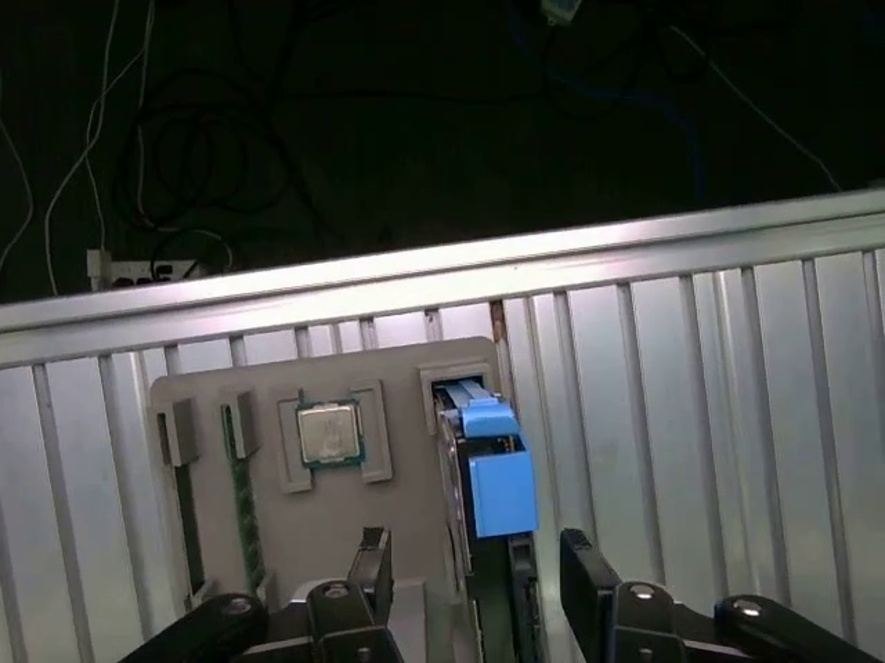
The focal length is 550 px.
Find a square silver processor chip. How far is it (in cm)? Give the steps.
Pixel: (327, 427)
Edge pixels: (300, 437), (359, 430)
Span in pixels = sqrt((359 - 300)**2 + (437 - 430)**2) = 59 px
Actual span ~ 3.4 cm
Distance from the camera = focal length * actual span / span in pixels = 550 * 3.4 / 59 = 31.7 cm
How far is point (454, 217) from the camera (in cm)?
115.1
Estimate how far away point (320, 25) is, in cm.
112.7
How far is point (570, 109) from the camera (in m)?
1.154
